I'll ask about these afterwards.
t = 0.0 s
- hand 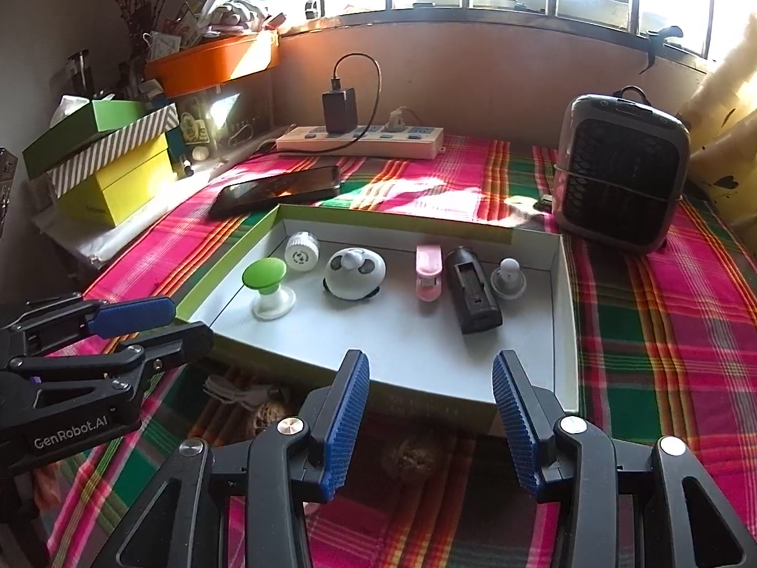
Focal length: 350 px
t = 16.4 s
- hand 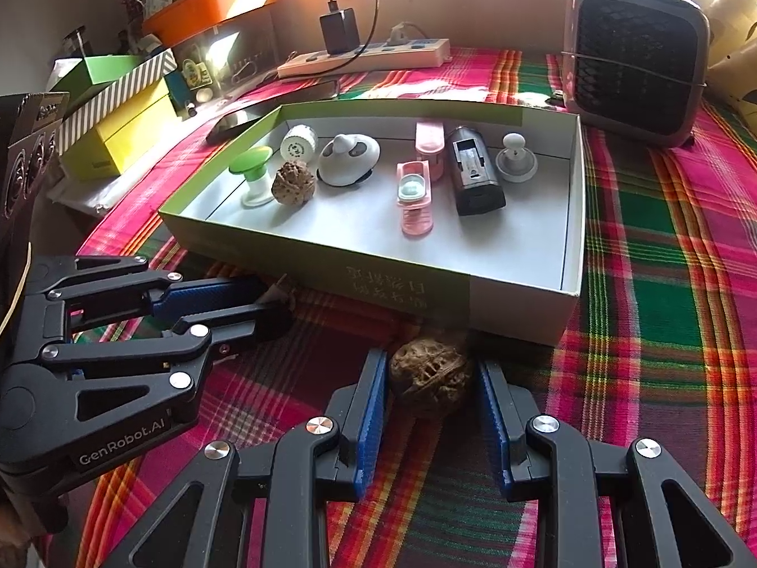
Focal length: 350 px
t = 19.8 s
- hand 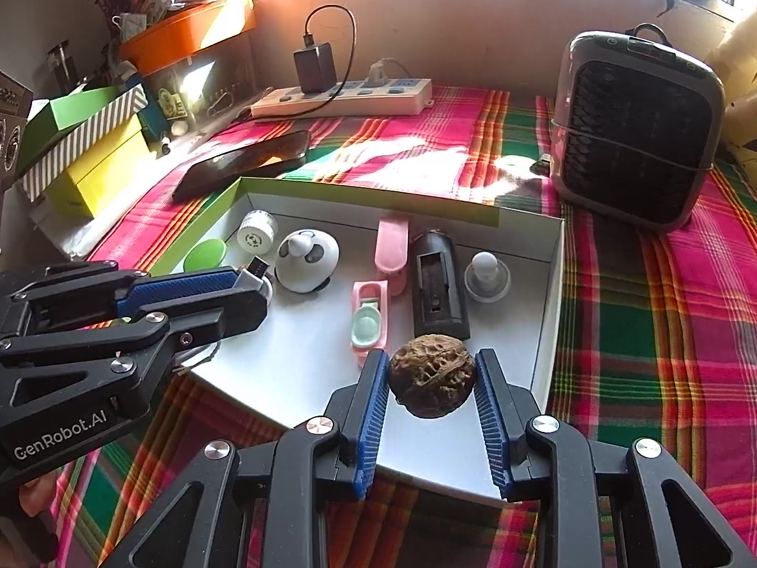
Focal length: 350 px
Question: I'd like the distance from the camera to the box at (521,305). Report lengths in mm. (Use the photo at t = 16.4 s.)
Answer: The camera is 119mm from the box at (521,305).

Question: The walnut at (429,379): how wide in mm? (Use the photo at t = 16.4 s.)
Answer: Approximately 26mm.

